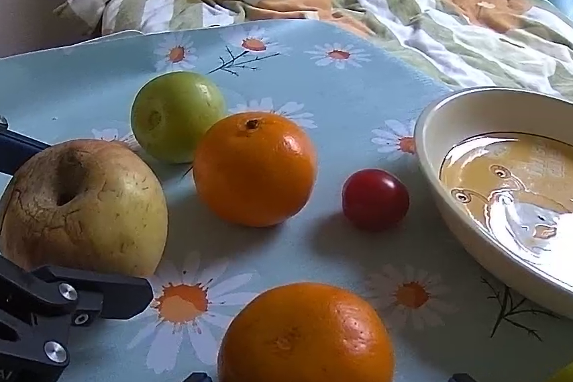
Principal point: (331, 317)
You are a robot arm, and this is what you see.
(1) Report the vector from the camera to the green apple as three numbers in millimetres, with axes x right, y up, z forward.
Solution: [-79, 79, 249]
